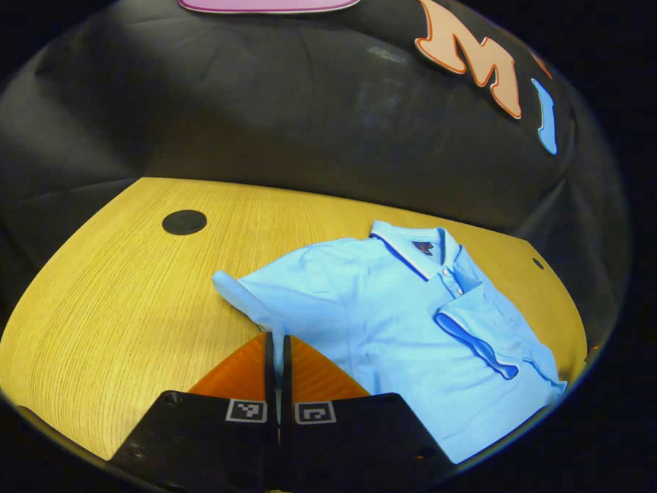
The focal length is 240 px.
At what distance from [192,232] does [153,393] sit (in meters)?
0.201

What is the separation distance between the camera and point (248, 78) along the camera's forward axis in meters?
0.217

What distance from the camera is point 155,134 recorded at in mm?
237

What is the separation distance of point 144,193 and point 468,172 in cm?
58.7

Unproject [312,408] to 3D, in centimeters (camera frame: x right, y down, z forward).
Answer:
(-0.2, 6.4, 6.3)

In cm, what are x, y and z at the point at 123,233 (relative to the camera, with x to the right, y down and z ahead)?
(-23.7, -1.9, 19.4)

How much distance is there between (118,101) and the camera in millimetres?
165

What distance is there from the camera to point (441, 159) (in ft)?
1.191

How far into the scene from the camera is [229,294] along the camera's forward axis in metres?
0.164

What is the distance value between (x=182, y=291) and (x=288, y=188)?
0.861 ft

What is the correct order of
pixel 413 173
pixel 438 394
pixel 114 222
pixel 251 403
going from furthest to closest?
pixel 413 173, pixel 114 222, pixel 438 394, pixel 251 403

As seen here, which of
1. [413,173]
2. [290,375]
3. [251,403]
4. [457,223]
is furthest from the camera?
[457,223]

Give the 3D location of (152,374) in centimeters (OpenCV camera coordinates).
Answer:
(-11.2, 10.1, 9.9)

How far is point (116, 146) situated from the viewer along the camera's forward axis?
0.716ft

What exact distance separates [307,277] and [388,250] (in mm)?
128

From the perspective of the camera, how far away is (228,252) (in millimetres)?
227

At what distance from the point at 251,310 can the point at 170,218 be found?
188 millimetres

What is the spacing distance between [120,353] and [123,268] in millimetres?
103

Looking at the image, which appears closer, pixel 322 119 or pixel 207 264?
pixel 207 264

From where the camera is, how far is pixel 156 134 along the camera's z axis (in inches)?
9.34

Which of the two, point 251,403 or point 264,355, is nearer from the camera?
point 251,403

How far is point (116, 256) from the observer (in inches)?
6.53

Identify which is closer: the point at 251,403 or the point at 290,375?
the point at 251,403
